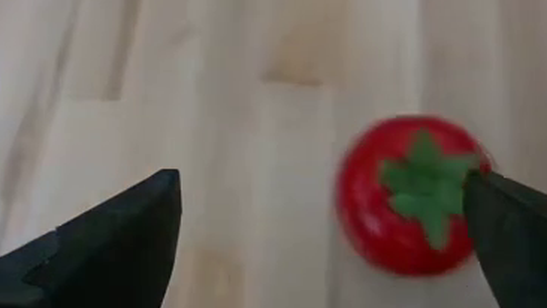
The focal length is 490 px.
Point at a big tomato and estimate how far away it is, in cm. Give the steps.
Pixel: (411, 160)
Edge pixels: (392, 271), (425, 118)
Size in the image = √((425 − 392)² + (271 − 118)²) = 157 px
Actual size ≈ 6.3 cm
Distance from the camera = focal length × actual size / size in the image = 490 × 6.3 / 157 = 19.7 cm
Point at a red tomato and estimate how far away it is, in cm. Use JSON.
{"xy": [387, 236], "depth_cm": 18.9}
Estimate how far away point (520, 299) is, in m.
0.085
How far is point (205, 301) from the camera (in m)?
0.246
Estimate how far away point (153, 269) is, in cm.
8.9
